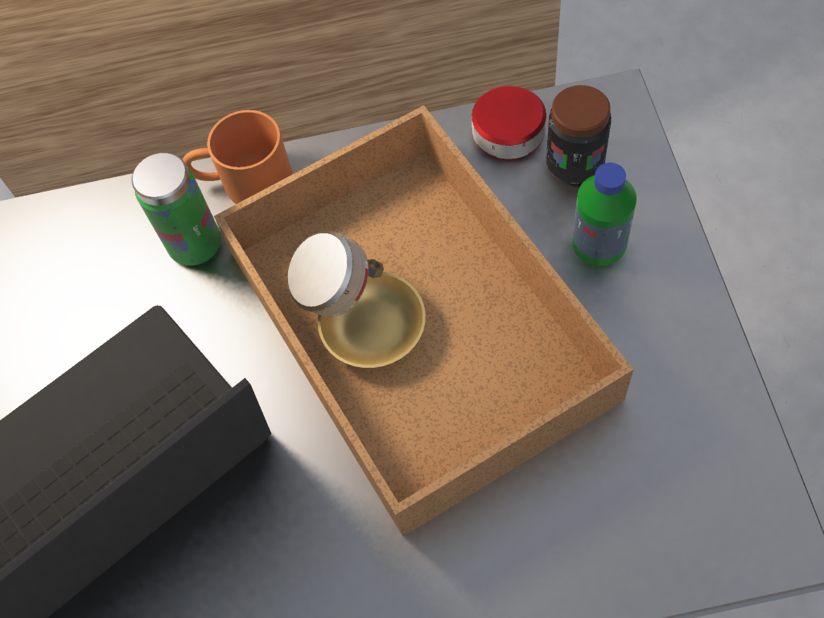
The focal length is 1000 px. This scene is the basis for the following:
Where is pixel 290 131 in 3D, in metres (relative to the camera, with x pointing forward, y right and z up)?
(1.720, -0.210, 0.306)

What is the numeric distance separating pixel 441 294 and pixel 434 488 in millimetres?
248

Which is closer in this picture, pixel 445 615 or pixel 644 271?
pixel 445 615

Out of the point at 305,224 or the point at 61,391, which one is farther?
the point at 305,224

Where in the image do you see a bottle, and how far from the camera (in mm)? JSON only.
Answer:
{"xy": [603, 216], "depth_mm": 994}

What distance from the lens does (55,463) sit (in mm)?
1005

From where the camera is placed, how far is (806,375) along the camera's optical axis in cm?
178.4

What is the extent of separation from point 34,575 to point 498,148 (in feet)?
2.134

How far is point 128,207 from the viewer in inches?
45.68

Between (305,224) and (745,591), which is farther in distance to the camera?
(305,224)

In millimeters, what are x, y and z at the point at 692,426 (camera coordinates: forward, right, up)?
(982, 276, -116)

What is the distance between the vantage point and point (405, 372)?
3.383 feet

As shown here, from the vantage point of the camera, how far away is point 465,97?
5.681 feet

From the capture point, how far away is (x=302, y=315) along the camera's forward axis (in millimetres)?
1072

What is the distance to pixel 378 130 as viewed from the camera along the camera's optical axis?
1.089 meters

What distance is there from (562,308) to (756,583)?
0.314 metres

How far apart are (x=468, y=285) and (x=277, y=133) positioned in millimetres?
269

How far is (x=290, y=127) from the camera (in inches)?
67.34
